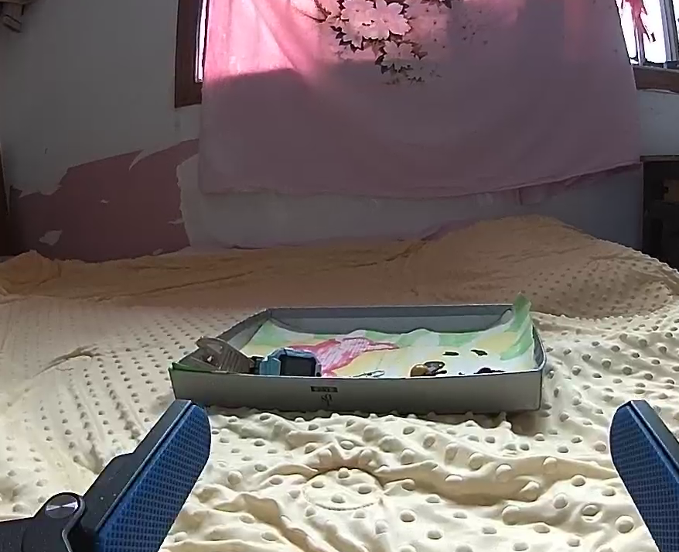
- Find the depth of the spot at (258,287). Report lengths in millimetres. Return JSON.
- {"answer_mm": 1122}
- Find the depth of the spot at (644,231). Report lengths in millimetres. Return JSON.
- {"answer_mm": 1168}
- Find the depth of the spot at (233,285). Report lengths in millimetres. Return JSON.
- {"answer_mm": 1162}
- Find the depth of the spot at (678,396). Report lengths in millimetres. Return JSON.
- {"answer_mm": 307}
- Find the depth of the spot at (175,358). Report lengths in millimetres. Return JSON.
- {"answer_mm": 536}
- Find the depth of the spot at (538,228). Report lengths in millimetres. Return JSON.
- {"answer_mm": 1029}
